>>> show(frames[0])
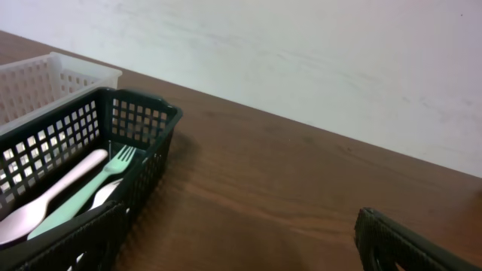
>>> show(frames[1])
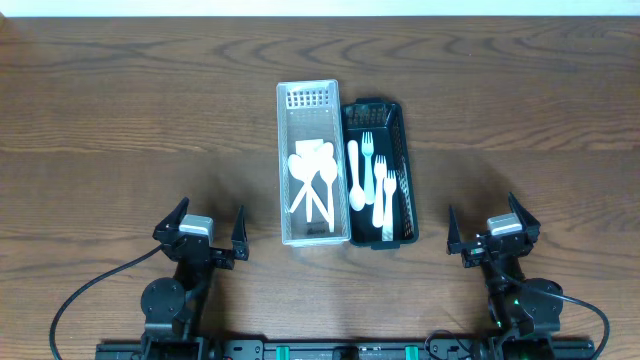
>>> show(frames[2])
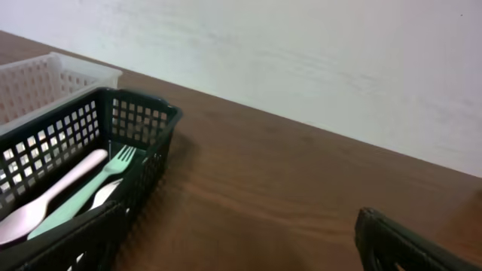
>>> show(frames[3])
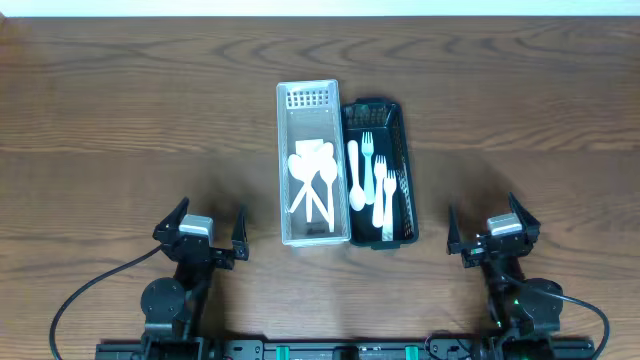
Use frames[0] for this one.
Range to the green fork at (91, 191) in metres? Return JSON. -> {"result_m": 0.280}
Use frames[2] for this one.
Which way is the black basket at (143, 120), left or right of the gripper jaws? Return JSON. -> {"result": "left"}
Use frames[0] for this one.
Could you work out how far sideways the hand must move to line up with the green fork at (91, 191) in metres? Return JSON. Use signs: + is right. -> {"right_m": -0.171}
